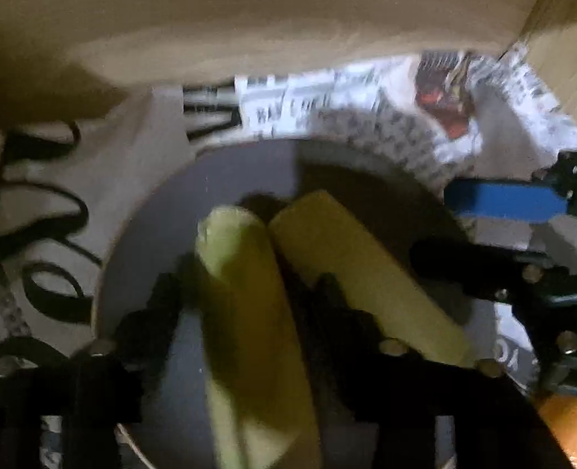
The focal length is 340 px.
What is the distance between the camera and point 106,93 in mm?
170

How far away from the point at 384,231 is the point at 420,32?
182 millimetres

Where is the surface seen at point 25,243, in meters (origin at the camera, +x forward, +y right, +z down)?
(0.130, -0.125, 0.008)

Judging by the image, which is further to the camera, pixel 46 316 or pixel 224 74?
pixel 224 74

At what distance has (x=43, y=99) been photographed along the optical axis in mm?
149

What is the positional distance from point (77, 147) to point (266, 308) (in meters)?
0.108

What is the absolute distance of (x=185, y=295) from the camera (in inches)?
5.54

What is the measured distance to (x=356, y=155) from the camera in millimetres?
187

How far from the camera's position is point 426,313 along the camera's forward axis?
0.132 metres

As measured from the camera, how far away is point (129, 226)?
141 mm

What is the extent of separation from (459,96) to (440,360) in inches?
10.59

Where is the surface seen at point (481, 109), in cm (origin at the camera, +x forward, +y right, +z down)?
(29.0, 19.9, -11.8)

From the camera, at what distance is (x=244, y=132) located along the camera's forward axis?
0.705ft

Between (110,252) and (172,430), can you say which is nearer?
(172,430)

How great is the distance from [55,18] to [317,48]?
169mm

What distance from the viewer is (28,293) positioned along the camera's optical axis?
5.38 inches

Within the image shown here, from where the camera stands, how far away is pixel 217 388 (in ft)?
0.343

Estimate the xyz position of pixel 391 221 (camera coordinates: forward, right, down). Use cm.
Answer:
(18.0, 5.6, -0.6)

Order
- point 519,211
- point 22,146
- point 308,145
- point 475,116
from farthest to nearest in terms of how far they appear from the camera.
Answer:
point 475,116 → point 308,145 → point 519,211 → point 22,146

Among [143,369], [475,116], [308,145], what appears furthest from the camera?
[475,116]

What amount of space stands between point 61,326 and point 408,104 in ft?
0.957

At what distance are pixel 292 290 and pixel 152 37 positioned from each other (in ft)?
0.495
